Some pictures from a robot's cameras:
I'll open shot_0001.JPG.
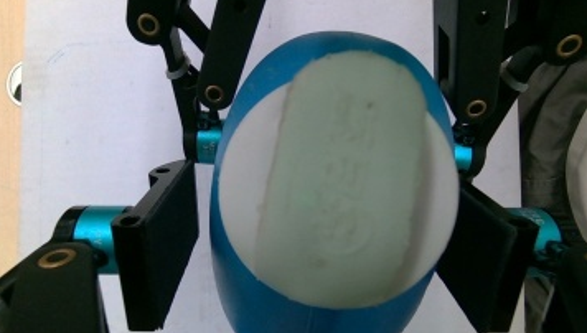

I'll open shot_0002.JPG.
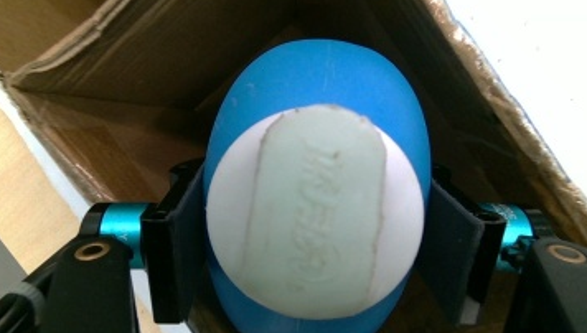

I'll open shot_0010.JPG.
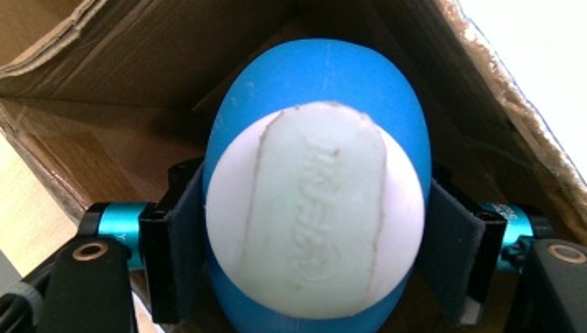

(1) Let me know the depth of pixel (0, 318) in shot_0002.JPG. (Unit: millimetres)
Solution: 59mm
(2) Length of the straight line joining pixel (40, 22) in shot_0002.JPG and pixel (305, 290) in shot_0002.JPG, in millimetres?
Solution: 128mm
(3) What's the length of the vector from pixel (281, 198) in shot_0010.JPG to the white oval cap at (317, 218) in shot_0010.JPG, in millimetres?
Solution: 8mm
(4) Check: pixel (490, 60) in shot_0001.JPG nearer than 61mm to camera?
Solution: no
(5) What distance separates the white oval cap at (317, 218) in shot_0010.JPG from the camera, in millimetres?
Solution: 68mm
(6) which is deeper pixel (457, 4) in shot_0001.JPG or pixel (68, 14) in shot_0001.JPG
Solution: pixel (68, 14) in shot_0001.JPG
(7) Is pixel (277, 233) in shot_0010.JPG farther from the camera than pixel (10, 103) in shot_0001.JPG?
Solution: no
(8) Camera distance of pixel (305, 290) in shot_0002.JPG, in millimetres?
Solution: 71mm
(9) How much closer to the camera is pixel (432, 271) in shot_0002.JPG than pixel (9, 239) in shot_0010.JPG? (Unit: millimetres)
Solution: 176mm
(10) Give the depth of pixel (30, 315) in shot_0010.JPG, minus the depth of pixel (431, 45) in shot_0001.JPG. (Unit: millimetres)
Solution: -297mm
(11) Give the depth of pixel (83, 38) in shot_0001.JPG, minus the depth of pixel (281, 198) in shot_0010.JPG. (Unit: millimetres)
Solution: 297mm
